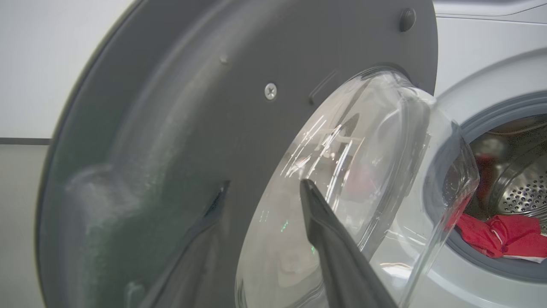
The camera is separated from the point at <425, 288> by 44.5cm.
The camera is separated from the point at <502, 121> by 31.4cm.
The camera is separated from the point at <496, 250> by 38.5cm.
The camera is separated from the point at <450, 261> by 41.9cm.
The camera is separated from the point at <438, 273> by 43.6cm.
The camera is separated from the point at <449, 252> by 41.5cm.
